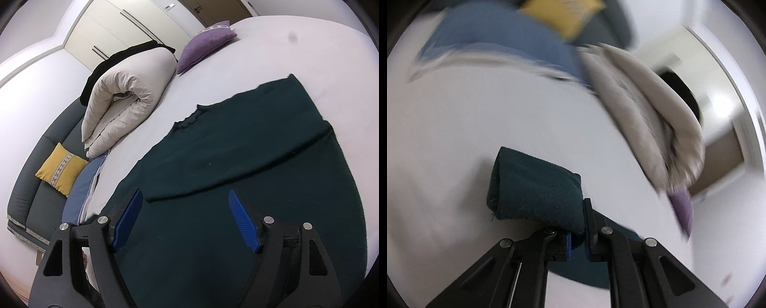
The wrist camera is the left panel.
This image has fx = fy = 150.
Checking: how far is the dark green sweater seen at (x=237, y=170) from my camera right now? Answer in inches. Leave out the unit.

8.5

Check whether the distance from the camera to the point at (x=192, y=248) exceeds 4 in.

Yes.

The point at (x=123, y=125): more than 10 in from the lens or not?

Yes.

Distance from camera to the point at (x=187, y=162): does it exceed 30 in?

No.

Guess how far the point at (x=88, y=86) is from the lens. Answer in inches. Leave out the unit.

30.2

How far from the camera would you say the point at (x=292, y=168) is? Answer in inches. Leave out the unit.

6.0

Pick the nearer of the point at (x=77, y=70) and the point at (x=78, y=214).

point at (x=78, y=214)

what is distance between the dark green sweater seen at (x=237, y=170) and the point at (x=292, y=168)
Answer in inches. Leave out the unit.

3.4

